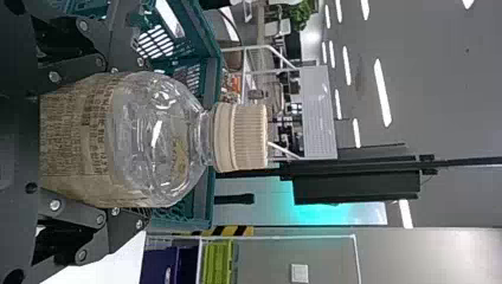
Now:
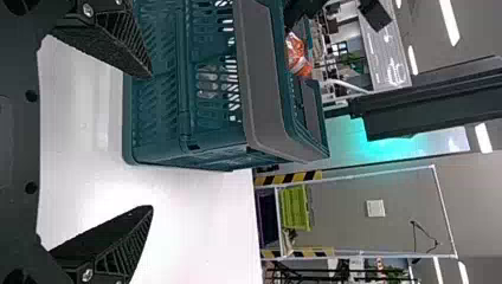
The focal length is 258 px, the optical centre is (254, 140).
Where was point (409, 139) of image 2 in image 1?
[334, 206]
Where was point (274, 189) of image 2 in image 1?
[199, 242]
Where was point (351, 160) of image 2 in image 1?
[281, 220]
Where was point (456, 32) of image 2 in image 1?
[389, 116]
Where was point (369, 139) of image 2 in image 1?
[296, 202]
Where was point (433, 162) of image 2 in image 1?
[354, 232]
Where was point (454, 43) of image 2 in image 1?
[386, 124]
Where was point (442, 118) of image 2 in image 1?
[359, 193]
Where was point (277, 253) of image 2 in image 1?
out of view
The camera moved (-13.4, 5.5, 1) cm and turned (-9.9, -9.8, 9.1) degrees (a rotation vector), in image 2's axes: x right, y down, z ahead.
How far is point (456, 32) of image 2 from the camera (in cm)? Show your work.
In image 1: (389, 116)
Lens distortion: small
Corrected for the turn = (389, 116) rotated by (9.9, 9.8, -9.1) degrees = (448, 36)
Shift in x = 448 − 456 = -8 px, too small to triangulate
Estimated depth ≈ 365.6 cm
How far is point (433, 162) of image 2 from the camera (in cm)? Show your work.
In image 1: (354, 232)
Lens distortion: small
Corrected for the turn = (354, 232) rotated by (9.9, 9.8, -9.1) degrees = (414, 169)
Shift in x = 414 − 433 = -19 px
Pixels from centre = 414 − 254 = 160 px
Depth = (focal length × move right − pixels from centre × move ahead) / shift = (258 × (-13.4) − 160 × 1) / (-19) = (-3457.2 − 160) / (-19) = -3617.2 / (-19) = 190.4 cm
